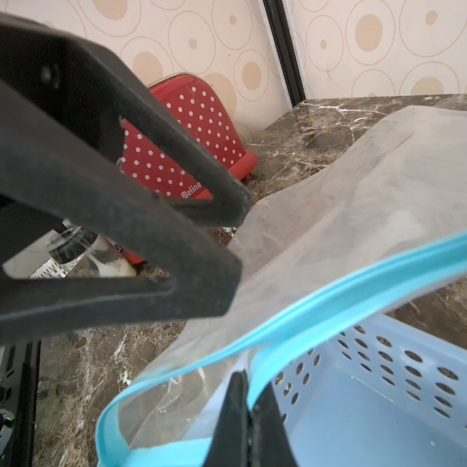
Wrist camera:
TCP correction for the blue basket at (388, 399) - 3.7in right, then 3.5in down
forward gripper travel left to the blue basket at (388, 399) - 2.1in
